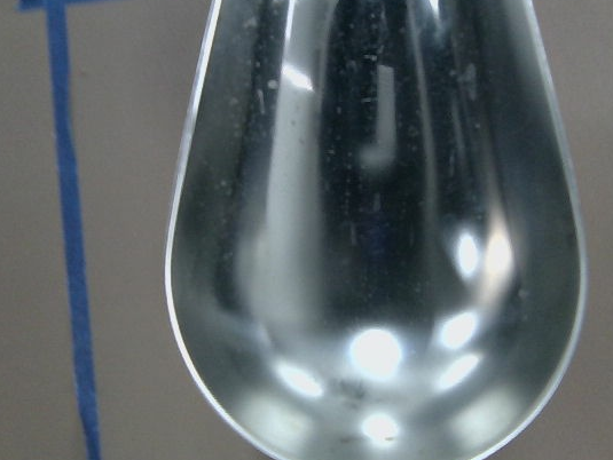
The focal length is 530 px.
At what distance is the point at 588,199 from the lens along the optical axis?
0.227 metres

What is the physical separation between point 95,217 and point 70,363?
0.231 ft

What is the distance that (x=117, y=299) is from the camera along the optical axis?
9.93 inches

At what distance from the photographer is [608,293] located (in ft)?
0.741

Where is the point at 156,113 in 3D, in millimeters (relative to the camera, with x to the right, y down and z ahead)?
(-70, -54, 250)

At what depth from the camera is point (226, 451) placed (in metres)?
0.246

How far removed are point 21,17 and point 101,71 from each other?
0.159 ft

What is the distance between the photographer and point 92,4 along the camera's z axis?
0.254 meters

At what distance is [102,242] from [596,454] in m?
0.243

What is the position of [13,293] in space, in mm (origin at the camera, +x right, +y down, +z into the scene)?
(-141, 31, 259)

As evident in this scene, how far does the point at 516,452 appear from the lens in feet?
0.755

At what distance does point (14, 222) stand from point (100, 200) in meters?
0.044

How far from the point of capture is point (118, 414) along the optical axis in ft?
0.828

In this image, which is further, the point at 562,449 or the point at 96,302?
the point at 96,302

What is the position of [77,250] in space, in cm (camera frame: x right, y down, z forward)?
(-10.8, 1.0, 25.5)

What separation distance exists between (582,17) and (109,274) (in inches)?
9.55

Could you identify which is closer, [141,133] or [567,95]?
[567,95]

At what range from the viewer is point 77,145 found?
0.255 meters

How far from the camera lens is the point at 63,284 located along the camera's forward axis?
256 millimetres

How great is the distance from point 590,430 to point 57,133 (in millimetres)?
279
